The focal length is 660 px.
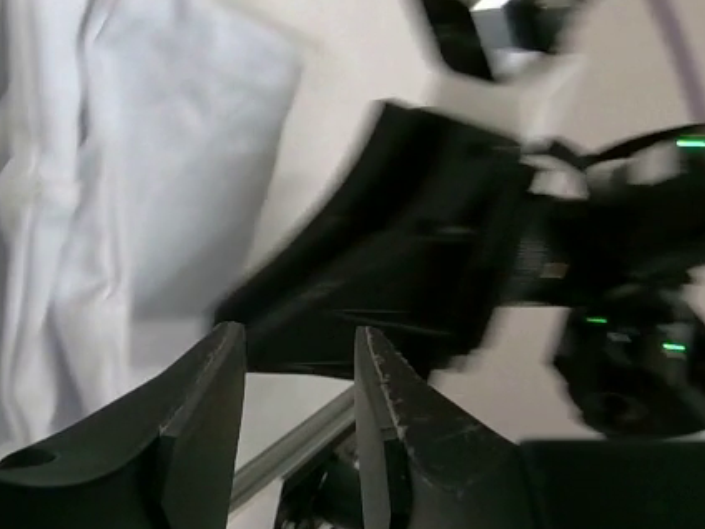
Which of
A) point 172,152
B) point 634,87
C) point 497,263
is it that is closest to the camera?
point 497,263

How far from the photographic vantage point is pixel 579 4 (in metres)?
0.265

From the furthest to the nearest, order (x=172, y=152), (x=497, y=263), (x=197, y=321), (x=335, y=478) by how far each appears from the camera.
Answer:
1. (x=335, y=478)
2. (x=197, y=321)
3. (x=172, y=152)
4. (x=497, y=263)

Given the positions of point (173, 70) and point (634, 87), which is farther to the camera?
point (634, 87)

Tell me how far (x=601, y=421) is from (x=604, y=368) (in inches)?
1.19

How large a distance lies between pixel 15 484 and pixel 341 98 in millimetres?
456

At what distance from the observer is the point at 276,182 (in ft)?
1.360

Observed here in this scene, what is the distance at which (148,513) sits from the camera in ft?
0.218

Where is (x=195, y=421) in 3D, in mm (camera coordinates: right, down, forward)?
(-21, 21, 88)

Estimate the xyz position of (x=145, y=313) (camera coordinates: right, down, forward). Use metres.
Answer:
(-0.103, 0.024, 0.318)

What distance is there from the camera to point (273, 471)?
0.539 metres

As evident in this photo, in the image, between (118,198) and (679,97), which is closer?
(118,198)

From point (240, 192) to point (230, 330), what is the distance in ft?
0.799

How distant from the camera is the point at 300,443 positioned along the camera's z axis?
1.881ft

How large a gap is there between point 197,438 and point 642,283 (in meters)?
0.270

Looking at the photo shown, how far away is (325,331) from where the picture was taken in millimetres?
238

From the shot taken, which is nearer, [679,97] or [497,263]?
[497,263]

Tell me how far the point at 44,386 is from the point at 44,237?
66 mm

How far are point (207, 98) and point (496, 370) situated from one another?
1.970ft

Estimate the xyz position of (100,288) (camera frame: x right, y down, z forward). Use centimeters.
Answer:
(-11.0, 1.1, 28.0)

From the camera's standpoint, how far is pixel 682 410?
0.314 meters

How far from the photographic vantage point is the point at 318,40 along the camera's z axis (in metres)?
0.419

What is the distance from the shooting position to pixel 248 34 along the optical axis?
0.336 metres
